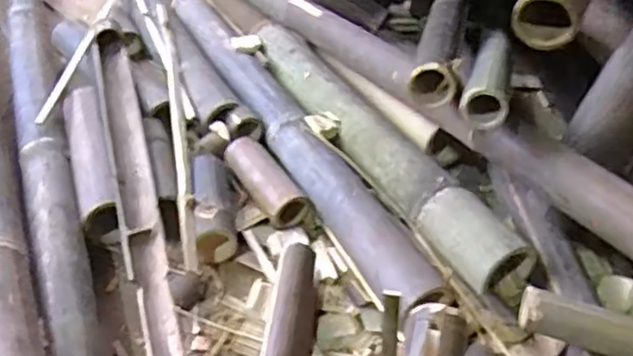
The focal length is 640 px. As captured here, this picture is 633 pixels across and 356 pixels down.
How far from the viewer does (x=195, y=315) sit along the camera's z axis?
0.73 m

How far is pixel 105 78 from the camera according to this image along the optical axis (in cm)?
94.9

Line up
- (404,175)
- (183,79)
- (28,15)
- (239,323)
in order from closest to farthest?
(239,323) → (404,175) → (183,79) → (28,15)

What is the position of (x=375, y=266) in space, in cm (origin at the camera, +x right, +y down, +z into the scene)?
(6.5, 9.8, 71.0)

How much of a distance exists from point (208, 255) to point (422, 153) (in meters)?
0.30

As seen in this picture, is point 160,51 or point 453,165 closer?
point 453,165

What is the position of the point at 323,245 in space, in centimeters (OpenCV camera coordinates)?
(0.9, 8.4, 79.5)

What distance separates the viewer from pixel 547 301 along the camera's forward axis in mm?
600

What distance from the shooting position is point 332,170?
31.46 inches

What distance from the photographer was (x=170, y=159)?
33.26 inches

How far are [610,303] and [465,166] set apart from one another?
10.47 inches

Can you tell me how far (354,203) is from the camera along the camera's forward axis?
761 millimetres

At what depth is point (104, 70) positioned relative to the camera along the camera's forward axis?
964 millimetres

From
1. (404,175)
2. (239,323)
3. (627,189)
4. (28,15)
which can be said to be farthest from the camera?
(28,15)

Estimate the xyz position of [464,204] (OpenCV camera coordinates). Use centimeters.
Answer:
(17.1, 3.0, 73.6)

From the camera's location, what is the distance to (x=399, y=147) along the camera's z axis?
822 mm

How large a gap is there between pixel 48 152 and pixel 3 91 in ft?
0.98

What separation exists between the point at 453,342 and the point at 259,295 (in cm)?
26.0

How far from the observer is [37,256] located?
0.71m

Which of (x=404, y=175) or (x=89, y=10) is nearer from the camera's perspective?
(x=404, y=175)

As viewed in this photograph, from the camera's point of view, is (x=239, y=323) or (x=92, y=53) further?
(x=92, y=53)

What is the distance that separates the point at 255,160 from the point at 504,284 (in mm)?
358

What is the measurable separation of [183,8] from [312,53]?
300 mm
